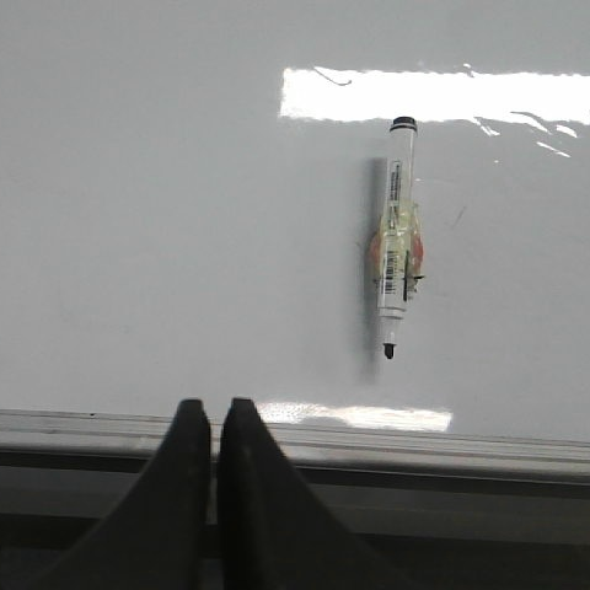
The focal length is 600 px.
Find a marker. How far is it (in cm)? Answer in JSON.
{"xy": [398, 245], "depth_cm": 32.6}
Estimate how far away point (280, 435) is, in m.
0.319
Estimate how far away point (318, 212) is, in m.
0.357
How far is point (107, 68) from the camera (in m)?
0.379
